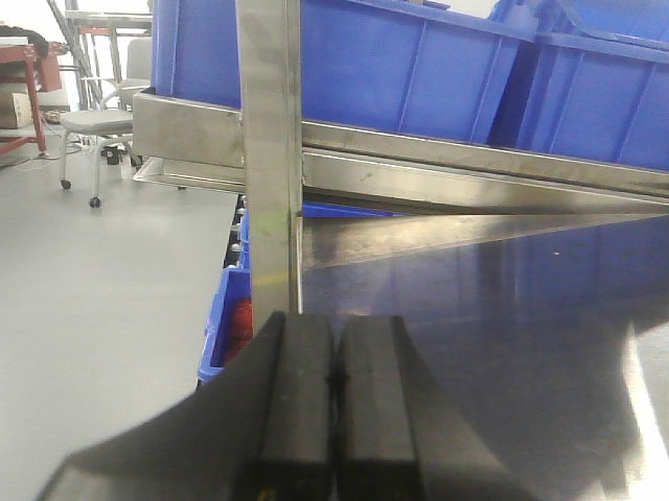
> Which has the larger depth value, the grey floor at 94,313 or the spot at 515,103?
grey floor at 94,313
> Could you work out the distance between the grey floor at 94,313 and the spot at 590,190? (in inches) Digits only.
65.6
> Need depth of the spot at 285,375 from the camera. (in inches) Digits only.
3.5
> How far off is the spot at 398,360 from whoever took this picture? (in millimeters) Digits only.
94
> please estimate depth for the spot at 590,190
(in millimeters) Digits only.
654
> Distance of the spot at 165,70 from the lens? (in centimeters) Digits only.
63.1
